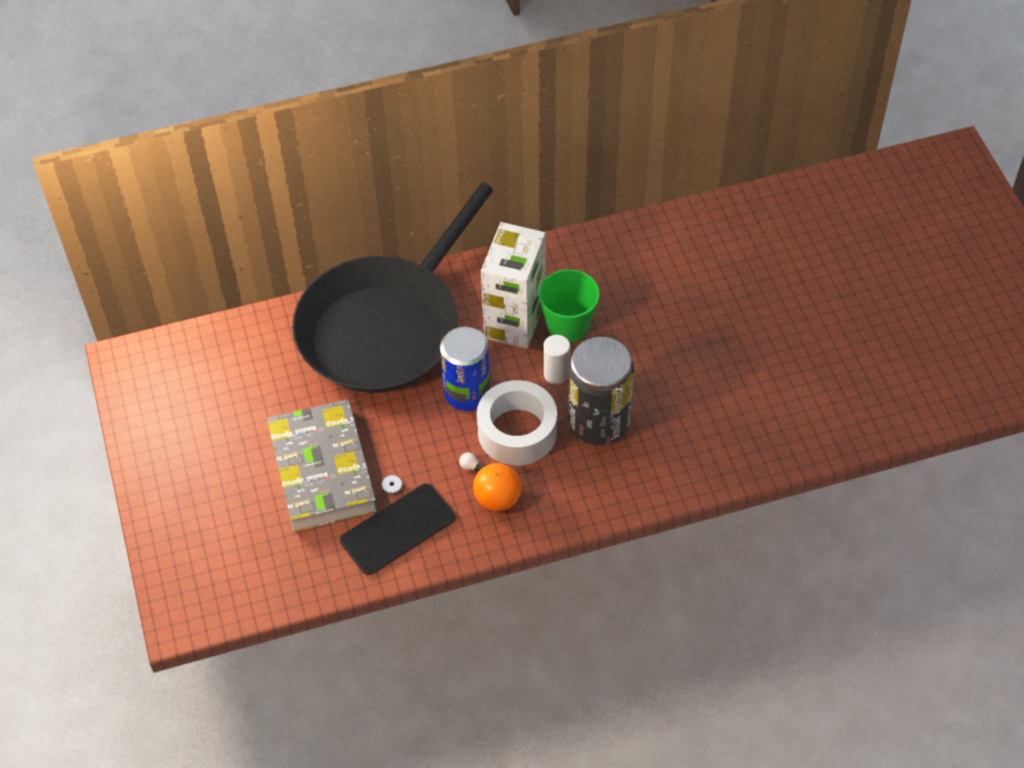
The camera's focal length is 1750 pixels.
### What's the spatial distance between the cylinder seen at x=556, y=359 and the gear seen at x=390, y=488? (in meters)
Straight line: 0.30m.

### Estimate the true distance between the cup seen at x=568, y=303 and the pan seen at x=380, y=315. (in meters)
roughly 0.28m

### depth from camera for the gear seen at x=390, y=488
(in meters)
I'd say 2.42m.

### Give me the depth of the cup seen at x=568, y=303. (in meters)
Depth: 2.59m.

